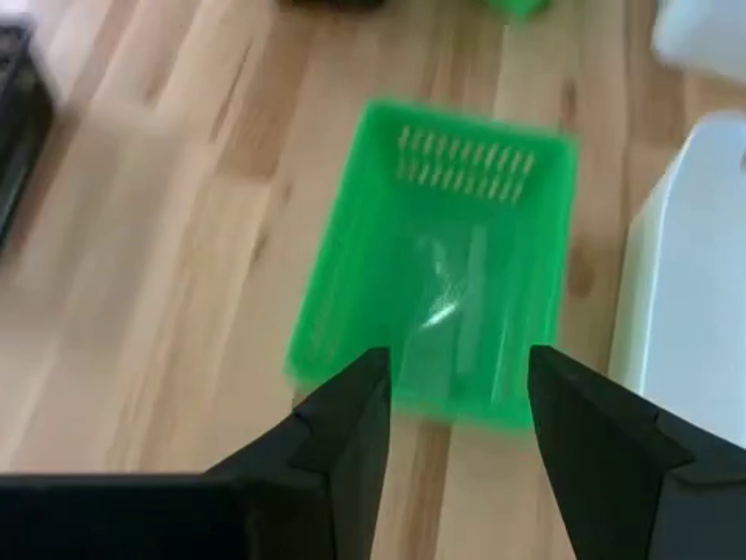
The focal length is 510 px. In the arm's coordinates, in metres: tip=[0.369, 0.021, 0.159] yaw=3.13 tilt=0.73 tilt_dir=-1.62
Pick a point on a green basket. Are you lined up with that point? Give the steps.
Green basket: pixel (435, 282)
Spot straight below the gripper: (429, 440)
Offset right in the image ≈ 0.004 m
Offset up in the image ≈ 0.089 m
Image right, in the arm's axes = (cos(yaw), sin(yaw)) = (cos(3.13), sin(3.13)) = (-1.000, 0.012)
Image up, in the arm's axes = (-sin(yaw), cos(yaw)) = (-0.012, -1.000)
Move = offset right × image right + offset up × image up = 0.004 × (-1.000, 0.012) + 0.089 × (-0.012, -1.000) = (-0.005, -0.089) m
Goal = tip + move = (0.369, 0.021) + (-0.005, -0.089) = (0.364, -0.068) m
Distance to move = √((-0.005)² + (-0.089)²) = 0.089 m
Lined up (within 0.02 m)? 0.089 ≥ 0.02, so no
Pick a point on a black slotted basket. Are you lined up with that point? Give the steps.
Black slotted basket: pixel (6, 91)
Spot straight below the gripper: (429, 440)
Offset right in the image ≈ -0.236 m
Offset up in the image ≈ 0.179 m
Image right, in the arm's axes = (cos(yaw), sin(yaw)) = (cos(3.13), sin(3.13)) = (-1.000, 0.012)
Image up, in the arm's axes = (-sin(yaw), cos(yaw)) = (-0.012, -1.000)
Move = offset right × image right + offset up × image up = -0.236 × (-1.000, 0.012) + 0.179 × (-0.012, -1.000) = (0.234, -0.182) m
Goal = tip + move = (0.369, 0.021) + (0.234, -0.182) = (0.603, -0.161) m
Distance to move = √(0.234² + (-0.182)²) = 0.296 m
Lined up (within 0.02 m)? 0.296 ≥ 0.02, so no
